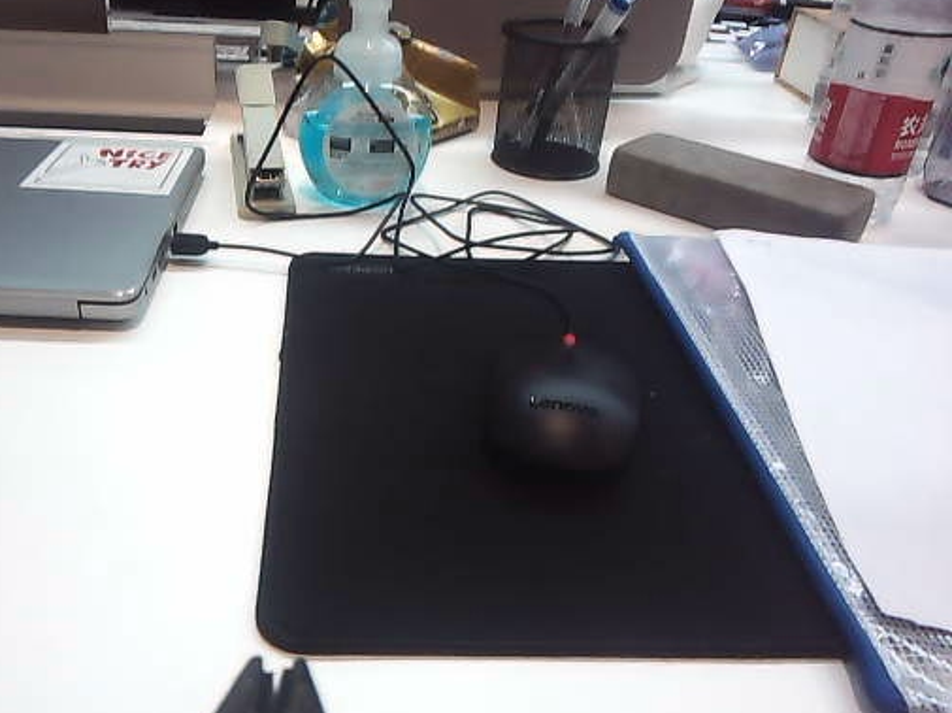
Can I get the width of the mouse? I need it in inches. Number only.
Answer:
2.4
